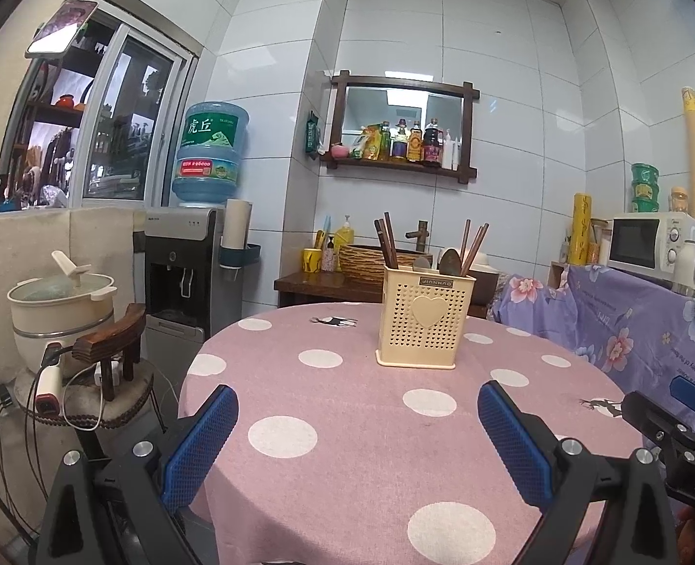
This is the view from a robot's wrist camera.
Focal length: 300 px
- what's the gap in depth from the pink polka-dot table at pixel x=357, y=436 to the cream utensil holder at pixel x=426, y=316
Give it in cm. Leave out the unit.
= 16.5
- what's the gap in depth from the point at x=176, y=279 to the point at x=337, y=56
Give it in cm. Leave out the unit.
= 39.6
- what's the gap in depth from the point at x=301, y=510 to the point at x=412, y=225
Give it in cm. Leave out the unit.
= 126.3
